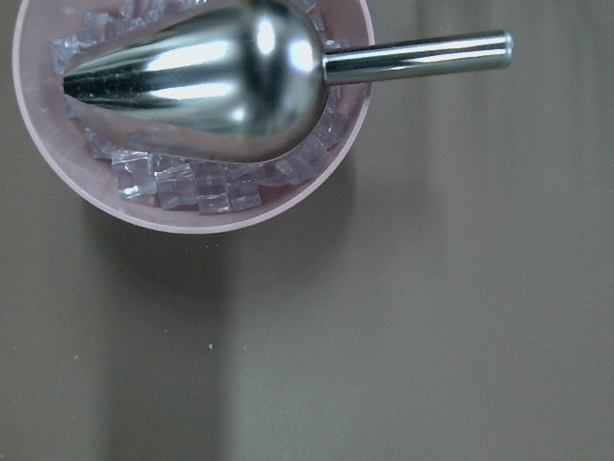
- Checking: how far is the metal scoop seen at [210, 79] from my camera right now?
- Close to 238 mm.
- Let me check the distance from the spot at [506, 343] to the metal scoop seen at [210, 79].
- Somewhere around 286 mm.
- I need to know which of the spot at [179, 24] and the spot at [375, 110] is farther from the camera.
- Probably the spot at [375, 110].
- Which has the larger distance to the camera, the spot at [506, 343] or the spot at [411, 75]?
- Probably the spot at [506, 343].
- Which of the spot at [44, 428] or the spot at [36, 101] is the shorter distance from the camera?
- The spot at [36, 101], by the look of it.
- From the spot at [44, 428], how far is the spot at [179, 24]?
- Roughly 299 mm.
